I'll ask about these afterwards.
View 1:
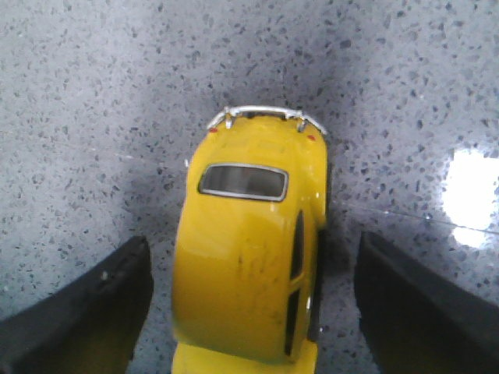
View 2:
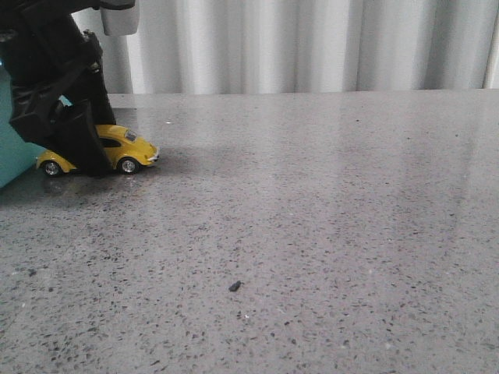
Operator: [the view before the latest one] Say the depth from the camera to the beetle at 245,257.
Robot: 10.2 cm.
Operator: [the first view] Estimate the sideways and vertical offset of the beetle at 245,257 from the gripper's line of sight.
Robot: Left by 0.1 cm and up by 1.4 cm.
